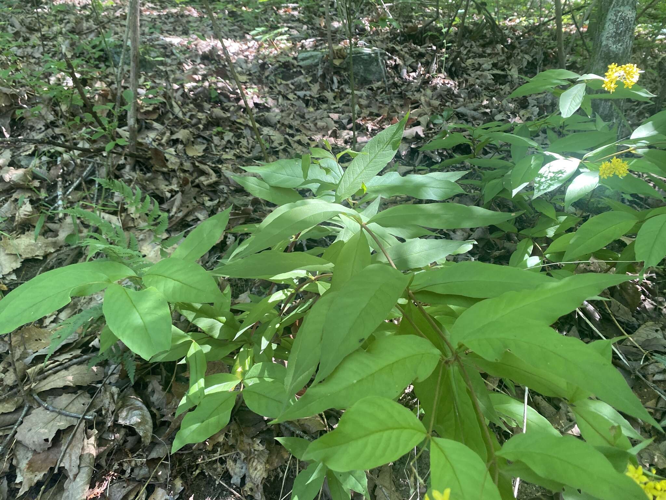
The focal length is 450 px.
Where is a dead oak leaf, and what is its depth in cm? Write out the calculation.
Position in the image: (50, 421)
Opposite edges: (19, 442), (87, 394)
Apparent size = √((87 − 19)² + (442 − 394)²) = 83 px
Physical size ≈ 11.9 cm
Depth = focal length × physical size ÷ apparent size = 450 × 11.9 ÷ 83 = 64.5 cm
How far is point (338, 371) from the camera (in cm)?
34.5
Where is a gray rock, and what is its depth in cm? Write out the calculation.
Position in the image: (367, 66)
Opposite edges: (363, 47), (372, 82)
Apparent size = √((372 − 363)² + (82 − 47)²) = 36 px
Physical size ≈ 13.1 cm
Depth = focal length × physical size ÷ apparent size = 450 × 13.1 ÷ 36 = 163.8 cm
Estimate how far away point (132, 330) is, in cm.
39.0
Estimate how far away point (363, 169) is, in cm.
44.9
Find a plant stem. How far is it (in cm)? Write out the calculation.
Position in the image: (455, 358)
Opposite edges: (363, 223), (497, 482)
Apparent size = √((497 − 363)² + (482 − 223)²) = 292 px
Physical size ≈ 22.6 cm
Depth = focal length × physical size ÷ apparent size = 450 × 22.6 ÷ 292 = 34.8 cm
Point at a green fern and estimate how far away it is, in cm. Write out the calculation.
Position in the image: (139, 204)
Opposite edges: (97, 178), (166, 227)
Apparent size = √((166 − 97)² + (227 − 178)²) = 85 px
Physical size ≈ 14.1 cm
Depth = focal length × physical size ÷ apparent size = 450 × 14.1 ÷ 85 = 74.6 cm
